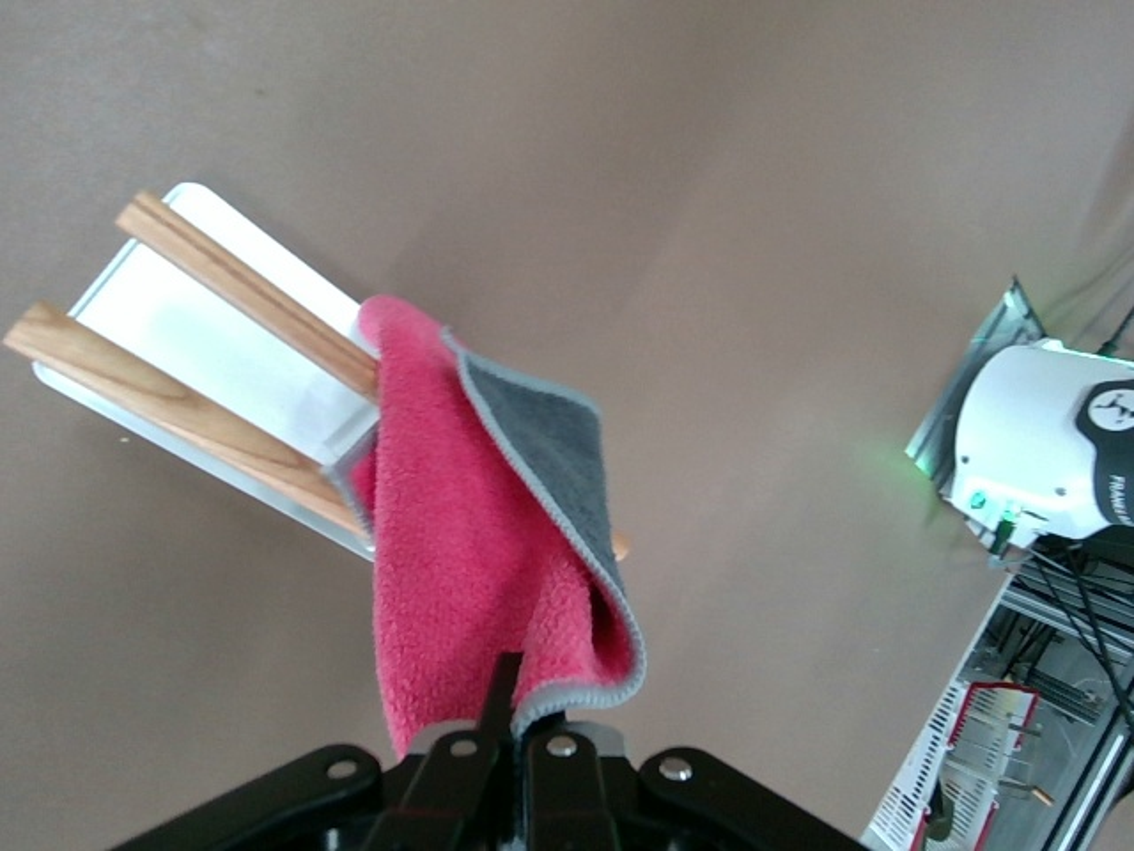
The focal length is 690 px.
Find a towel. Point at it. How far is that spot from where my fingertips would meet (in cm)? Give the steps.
Where the fingertips would meet: pixel (529, 692), depth ≈ 16.4 cm
Towel: pixel (482, 474), depth ≈ 19.6 cm
Ahead = object depth - fingertip depth = 19.6 - 16.4 = 3.2 cm
Right of the fingertips ≈ -1.5 cm
Down from the fingertips ≈ -5.1 cm
Distance = sqrt(ahead^2 + right^2 + down^2) = sqrt(3.2^2 + (-1.5)^2 + (-5.1)^2) = 6.2 cm
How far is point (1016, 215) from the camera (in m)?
0.595
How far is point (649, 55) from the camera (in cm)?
39.2
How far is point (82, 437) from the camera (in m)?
0.297
